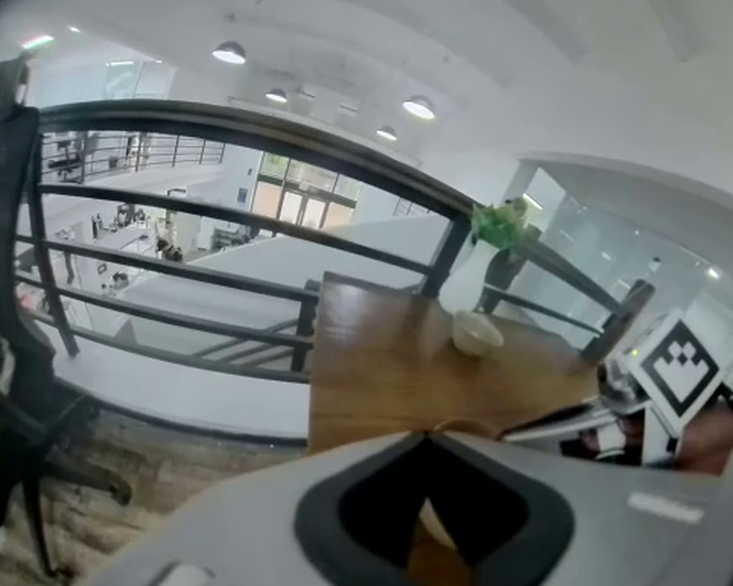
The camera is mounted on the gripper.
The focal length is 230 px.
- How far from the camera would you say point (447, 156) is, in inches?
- 195.9 in
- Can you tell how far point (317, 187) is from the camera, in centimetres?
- 754.0 cm
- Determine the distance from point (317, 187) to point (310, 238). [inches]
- 309.6 in
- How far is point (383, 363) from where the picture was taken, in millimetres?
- 339 mm
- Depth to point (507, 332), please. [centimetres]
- 59.9 cm
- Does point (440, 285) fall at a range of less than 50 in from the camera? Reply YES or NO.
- YES
